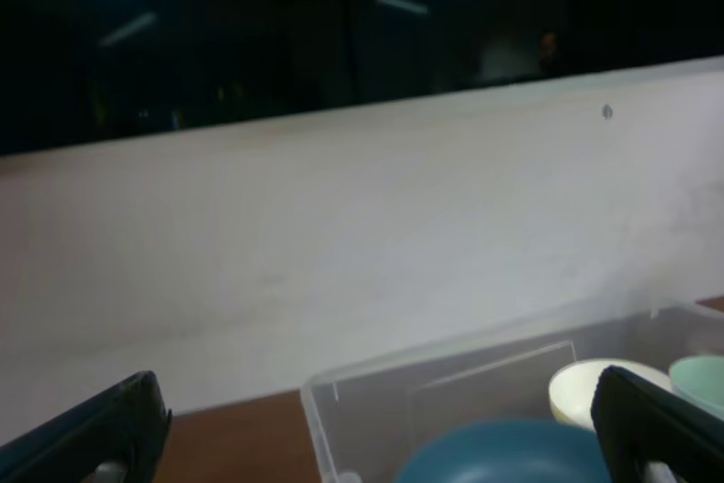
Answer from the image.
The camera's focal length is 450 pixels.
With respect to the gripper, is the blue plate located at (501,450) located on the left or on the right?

right

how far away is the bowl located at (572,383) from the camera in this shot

460 mm

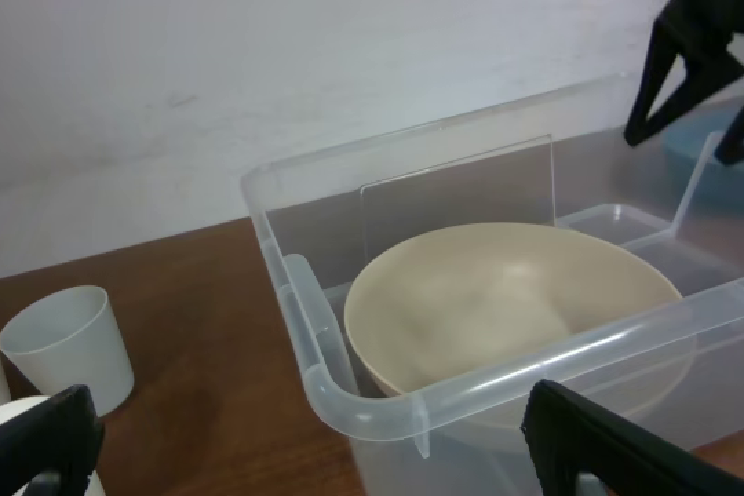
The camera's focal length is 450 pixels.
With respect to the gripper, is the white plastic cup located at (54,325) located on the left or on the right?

left

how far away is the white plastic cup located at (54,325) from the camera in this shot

346 mm

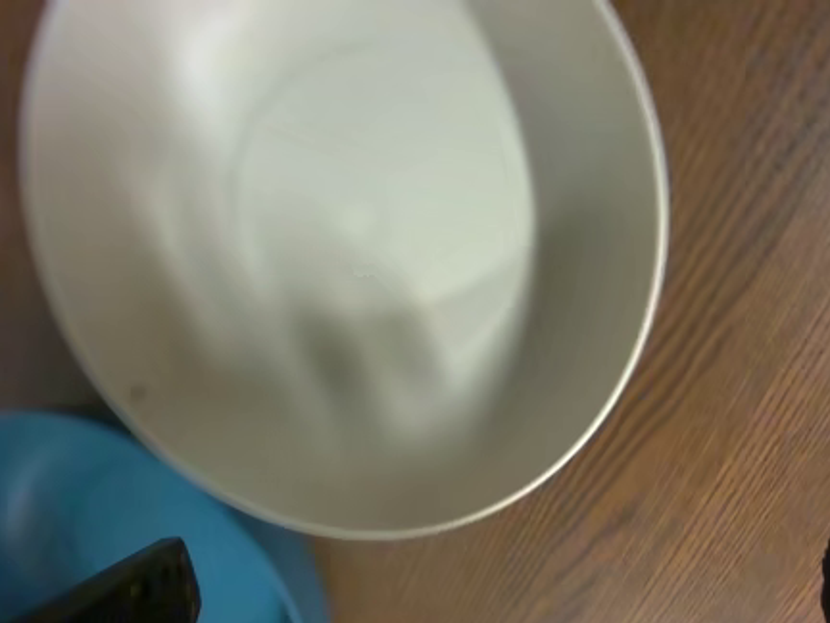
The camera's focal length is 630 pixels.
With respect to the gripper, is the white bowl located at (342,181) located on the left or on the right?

left

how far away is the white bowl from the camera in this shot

224 mm

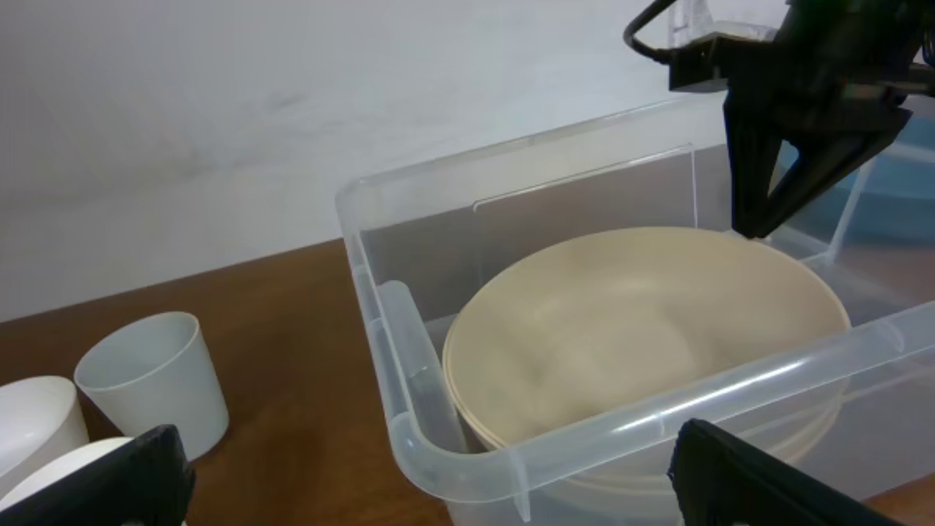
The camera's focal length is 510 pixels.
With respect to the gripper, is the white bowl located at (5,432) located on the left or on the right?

left

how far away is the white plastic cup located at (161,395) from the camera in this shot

304 mm

